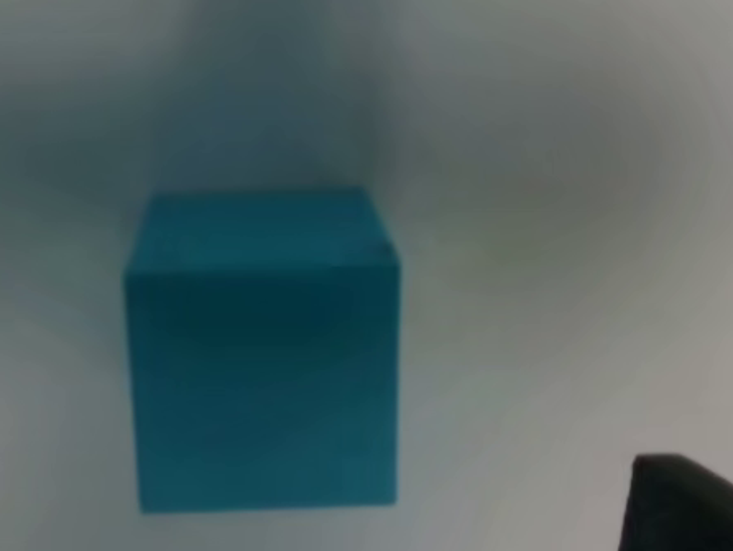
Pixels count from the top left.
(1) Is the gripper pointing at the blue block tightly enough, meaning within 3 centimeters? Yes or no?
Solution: yes
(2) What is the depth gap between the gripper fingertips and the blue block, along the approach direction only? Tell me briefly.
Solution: 2.8 centimeters in the pointing direction.
